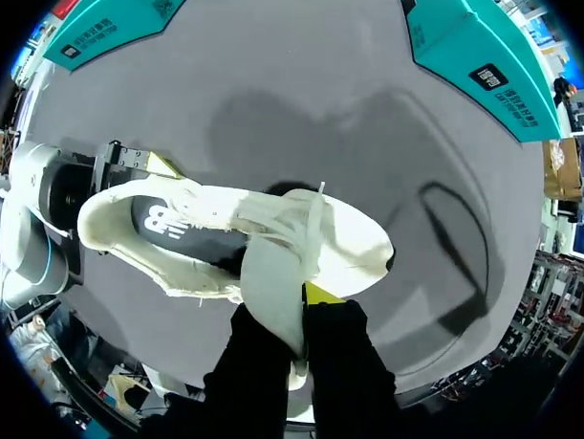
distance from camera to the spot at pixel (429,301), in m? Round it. 0.24 m
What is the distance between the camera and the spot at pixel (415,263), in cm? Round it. 23 cm
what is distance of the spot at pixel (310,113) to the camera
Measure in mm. 200 mm
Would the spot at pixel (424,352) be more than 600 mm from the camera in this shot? nope
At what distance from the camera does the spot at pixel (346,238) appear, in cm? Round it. 16 cm
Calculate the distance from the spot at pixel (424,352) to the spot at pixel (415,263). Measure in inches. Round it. 8 in
